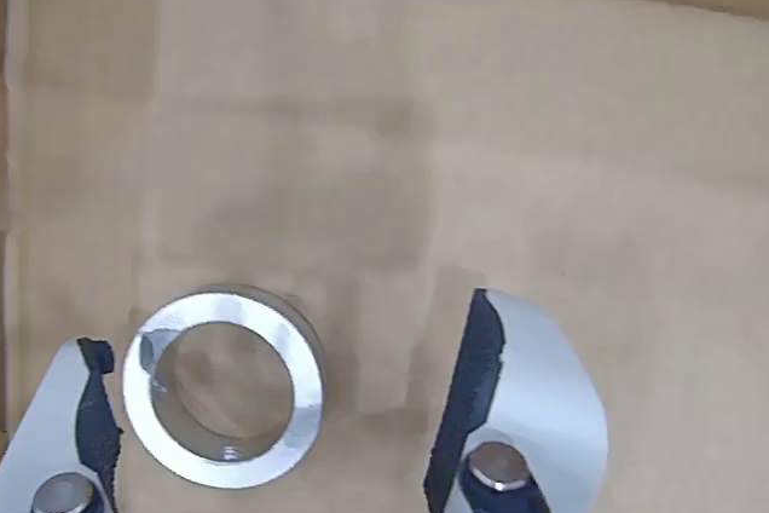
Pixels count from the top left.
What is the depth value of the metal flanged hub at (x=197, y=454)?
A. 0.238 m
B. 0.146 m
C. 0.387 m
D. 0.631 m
B. 0.146 m
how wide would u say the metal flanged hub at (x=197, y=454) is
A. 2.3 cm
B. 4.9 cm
B. 4.9 cm
